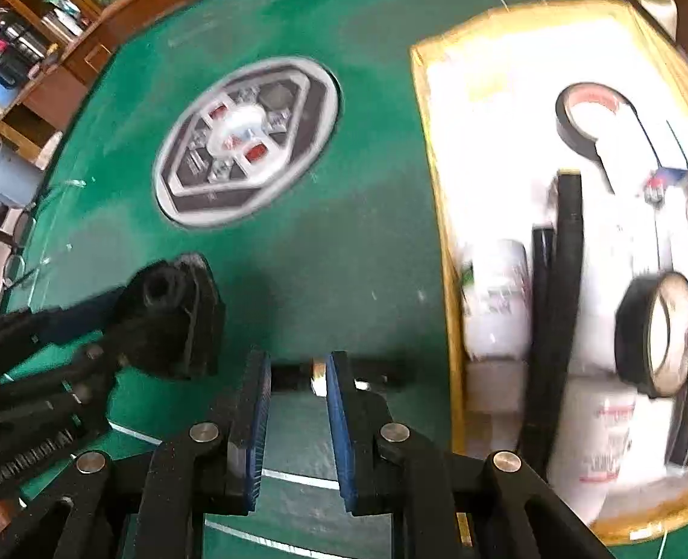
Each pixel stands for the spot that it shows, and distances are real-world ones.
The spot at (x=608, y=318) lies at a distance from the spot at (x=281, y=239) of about 20cm.
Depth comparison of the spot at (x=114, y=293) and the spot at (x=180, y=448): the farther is the spot at (x=114, y=293).
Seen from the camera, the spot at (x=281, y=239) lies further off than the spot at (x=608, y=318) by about 11cm.
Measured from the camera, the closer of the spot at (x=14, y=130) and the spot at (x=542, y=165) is the spot at (x=542, y=165).
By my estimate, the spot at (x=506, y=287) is 15cm from the camera.
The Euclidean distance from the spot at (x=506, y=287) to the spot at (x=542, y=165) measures 10cm.
